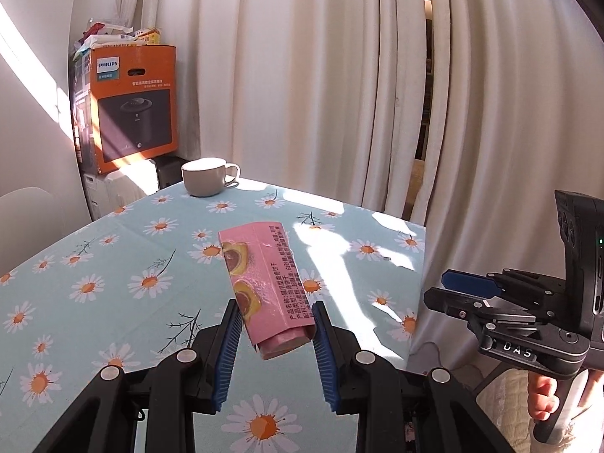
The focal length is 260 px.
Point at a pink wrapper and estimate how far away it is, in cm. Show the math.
Position in the image: (267, 280)
Opposite edges: (236, 297), (299, 277)
Size in pixels = √((299 - 236)² + (297 - 277)²) = 66 px
Physical size ≈ 2.8 cm
Distance from the camera = focal length · physical size / size in pixels = 260 · 2.8 / 66 = 11.0 cm
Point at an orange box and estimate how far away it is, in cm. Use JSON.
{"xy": [130, 106], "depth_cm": 83.5}
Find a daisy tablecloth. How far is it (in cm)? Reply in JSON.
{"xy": [85, 305], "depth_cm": 26.2}
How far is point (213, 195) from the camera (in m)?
0.563
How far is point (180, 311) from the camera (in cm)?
27.4
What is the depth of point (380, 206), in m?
0.812
